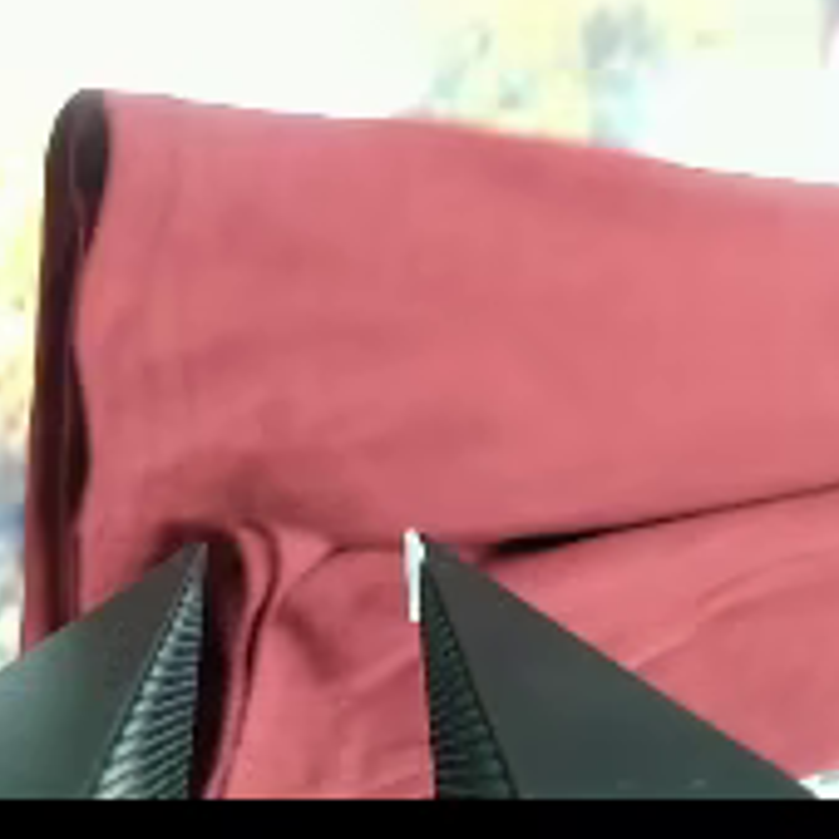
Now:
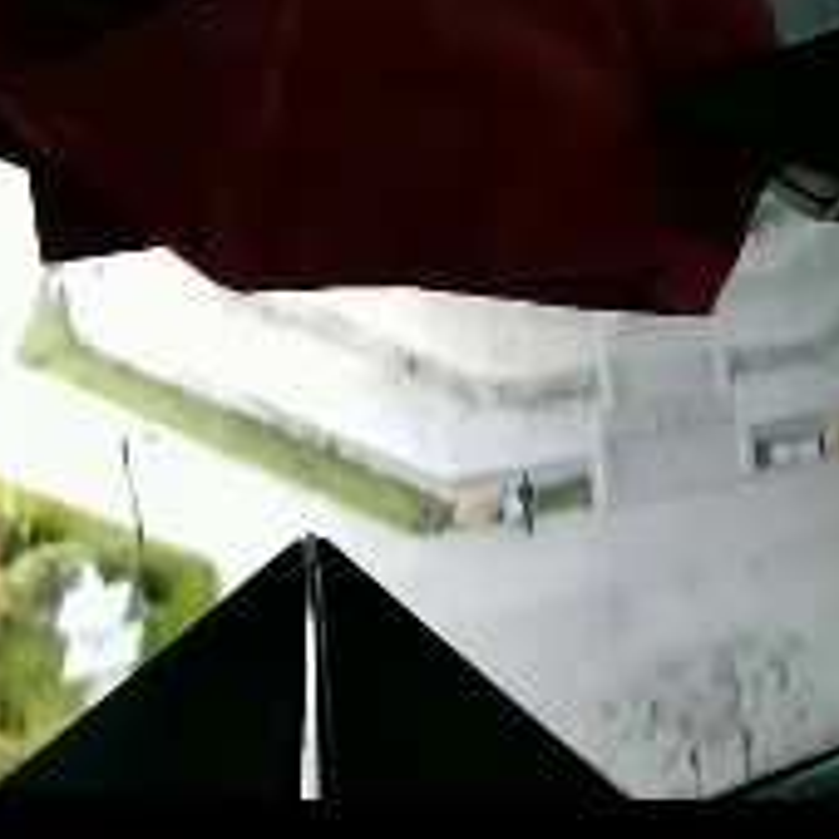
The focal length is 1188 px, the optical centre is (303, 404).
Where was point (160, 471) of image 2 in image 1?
out of view
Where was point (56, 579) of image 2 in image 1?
out of view
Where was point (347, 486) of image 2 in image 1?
out of view
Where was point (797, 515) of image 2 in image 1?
out of view
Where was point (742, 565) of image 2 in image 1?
out of view
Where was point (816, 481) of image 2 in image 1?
out of view
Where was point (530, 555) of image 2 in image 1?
out of view
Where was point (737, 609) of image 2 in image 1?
out of view
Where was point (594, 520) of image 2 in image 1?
out of view
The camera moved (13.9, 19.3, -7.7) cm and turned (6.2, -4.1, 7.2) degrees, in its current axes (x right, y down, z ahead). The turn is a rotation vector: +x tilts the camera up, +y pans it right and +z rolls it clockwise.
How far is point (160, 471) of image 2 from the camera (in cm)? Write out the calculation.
In image 1: out of view, so can't triangulate
Depth ≈ 39.7 cm
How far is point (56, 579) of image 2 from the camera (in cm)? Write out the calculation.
In image 1: out of view, so can't triangulate
Depth ≈ 38.0 cm
